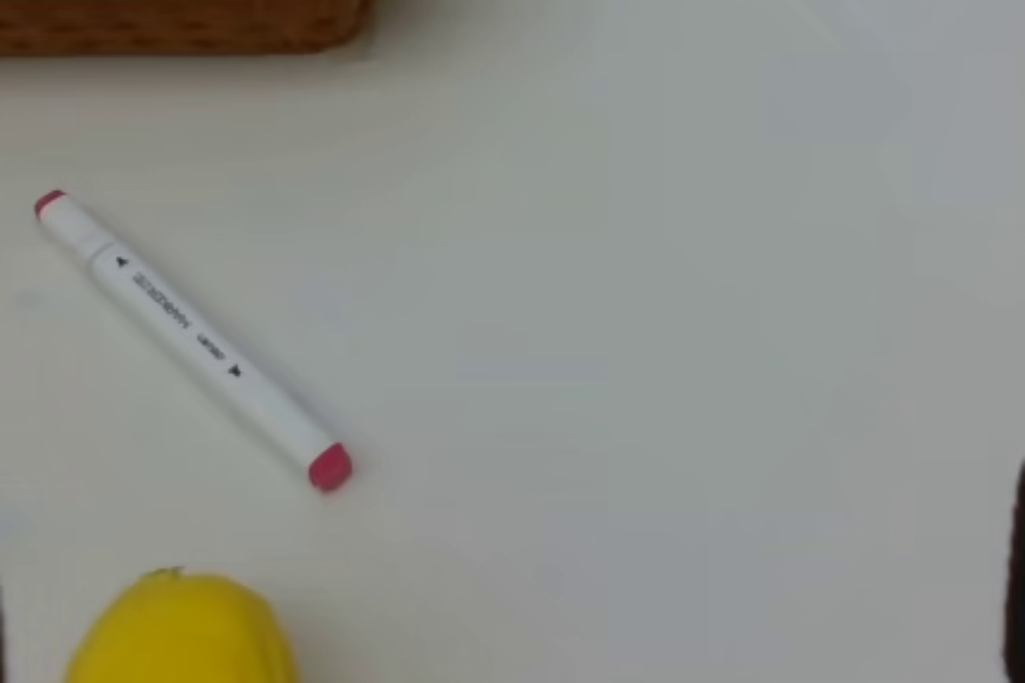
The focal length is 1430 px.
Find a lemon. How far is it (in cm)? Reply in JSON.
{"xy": [184, 660], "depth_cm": 33.6}
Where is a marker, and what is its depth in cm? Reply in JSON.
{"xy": [115, 267], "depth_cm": 45.5}
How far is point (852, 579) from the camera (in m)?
0.394
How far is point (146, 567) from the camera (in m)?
0.407
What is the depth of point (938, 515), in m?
0.404
